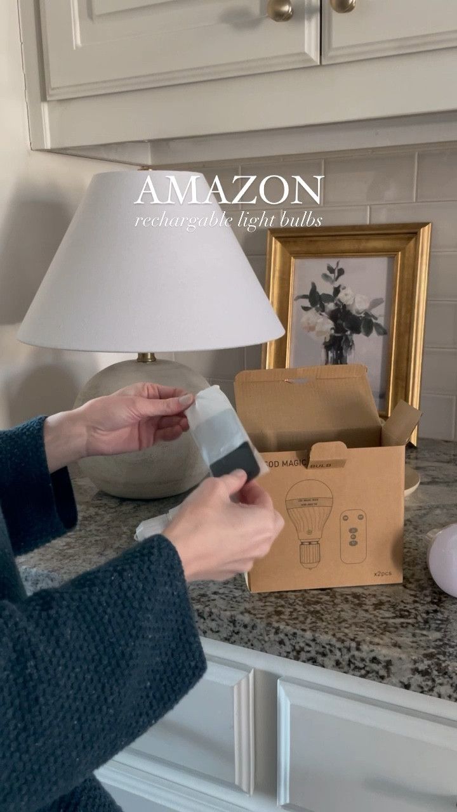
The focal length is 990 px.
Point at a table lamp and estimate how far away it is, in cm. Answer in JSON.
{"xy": [150, 304], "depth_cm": 101.1}
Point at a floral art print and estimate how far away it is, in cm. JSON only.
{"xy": [343, 315], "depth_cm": 127.7}
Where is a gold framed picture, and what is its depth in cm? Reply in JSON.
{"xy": [352, 302], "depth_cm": 127.0}
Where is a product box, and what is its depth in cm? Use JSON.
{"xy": [327, 476], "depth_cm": 90.7}
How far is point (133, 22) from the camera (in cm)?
108.4
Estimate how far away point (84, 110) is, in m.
1.148
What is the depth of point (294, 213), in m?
1.316
